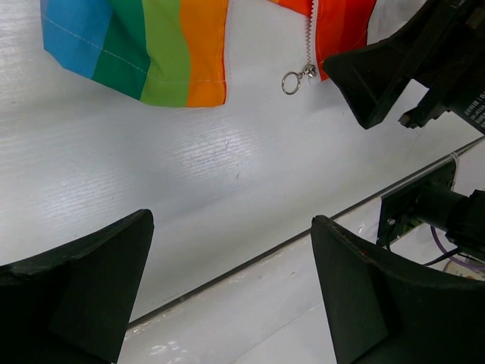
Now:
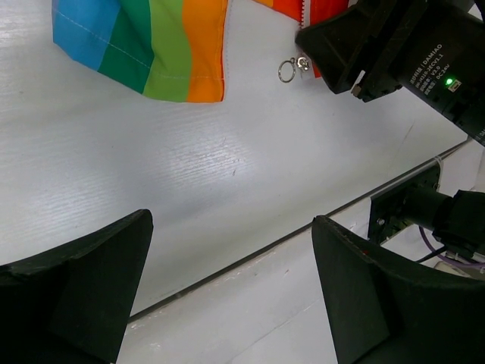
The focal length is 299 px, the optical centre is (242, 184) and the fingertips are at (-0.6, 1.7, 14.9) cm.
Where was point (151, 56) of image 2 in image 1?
[148, 61]
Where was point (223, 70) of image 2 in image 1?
[225, 72]
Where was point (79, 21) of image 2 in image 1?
[69, 28]
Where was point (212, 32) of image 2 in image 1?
[212, 33]
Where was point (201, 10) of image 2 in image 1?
[200, 10]
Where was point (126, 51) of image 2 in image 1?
[120, 56]
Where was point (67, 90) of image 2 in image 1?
[61, 99]
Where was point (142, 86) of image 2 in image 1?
[139, 93]
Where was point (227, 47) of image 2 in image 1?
[229, 47]
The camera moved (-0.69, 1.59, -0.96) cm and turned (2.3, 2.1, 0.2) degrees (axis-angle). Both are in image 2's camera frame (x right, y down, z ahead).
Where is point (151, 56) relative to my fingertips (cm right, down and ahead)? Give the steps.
Same point in image 1: (148, 61)
Lens distortion: small
Without the rotation = (148, 61) rotated by (-2.3, -2.1, -0.2) degrees = (137, 74)
Disparity in y = 74 − 56 = 18 px
Pixels from centre = 74 − 184 = -110 px
Depth = (focal length × move down − pixels from centre × move ahead) ÷ disparity = (299 × 1.59 − (-110) × (-0.96)) ÷ 18 = (475.41 − 105.6) ÷ 18 = 369.81 ÷ 18 = 20.5 cm
Right of the camera = (x − centre x) × depth ÷ focal length = (151 − 242) × 20.5 ÷ 299 = -6.2 cm
Down from the camera = (y − centre y) × depth ÷ focal length = (56 − 184) × 20.5 ÷ 299 = -8.8 cm
From the fingertips = (right, down, depth) − fingertips = (-6.2, -8.8, 20.5) − (-0.6, 1.7, 14.9) = (-5.6, -10.5, 5.6) cm
Between the fingers? no
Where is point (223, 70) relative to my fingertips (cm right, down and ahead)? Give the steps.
Same point in image 1: (225, 72)
Lens distortion: small
Without the rotation = (225, 72) rotated by (-2.3, -2.1, -0.2) degrees = (214, 85)
Disparity in y = 85 − 70 = 15 px
Pixels from centre = 85 − 184 = -99 px
Depth = (focal length × move down − pixels from centre × move ahead) ÷ disparity = (299 × 1.59 − (-99) × (-0.96)) ÷ 15 = (475.41 − 95.04) ÷ 15 = 380.37 ÷ 15 = 25.4 cm
Right of the camera = (x − centre x) × depth ÷ focal length = (223 − 242) × 25.4 ÷ 299 = -1.6 cm
Down from the camera = (y − centre y) × depth ÷ focal length = (70 − 184) × 25.4 ÷ 299 = -9.7 cm
From the fingertips = (right, down, depth) − fingertips = (-1.6, -9.7, 25.4) − (-0.6, 1.7, 14.9) = (-1.0, -11.4, 10.5) cm
Between the fingers? no
